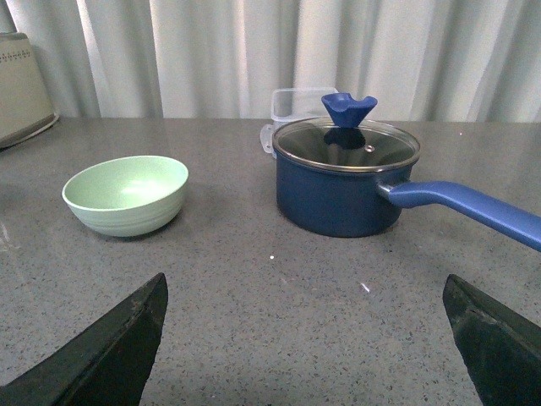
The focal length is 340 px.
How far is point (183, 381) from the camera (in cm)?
23.8
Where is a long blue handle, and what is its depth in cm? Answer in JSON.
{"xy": [467, 209], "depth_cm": 26.3}
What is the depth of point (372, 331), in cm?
27.4
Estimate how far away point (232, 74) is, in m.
0.75
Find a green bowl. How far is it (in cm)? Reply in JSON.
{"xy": [127, 194], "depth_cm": 43.6}
